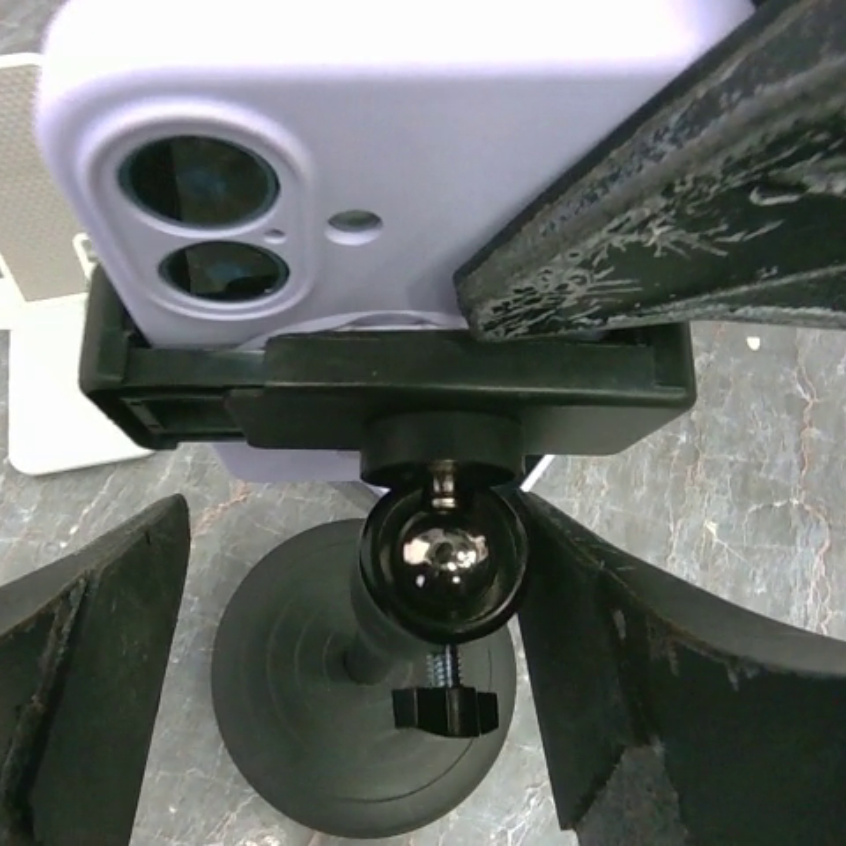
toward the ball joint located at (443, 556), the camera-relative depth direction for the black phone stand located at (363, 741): closer
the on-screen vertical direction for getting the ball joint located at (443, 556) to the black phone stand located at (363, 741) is down
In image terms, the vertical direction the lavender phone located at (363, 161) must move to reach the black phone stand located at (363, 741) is down.
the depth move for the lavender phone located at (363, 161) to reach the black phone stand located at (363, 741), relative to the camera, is farther
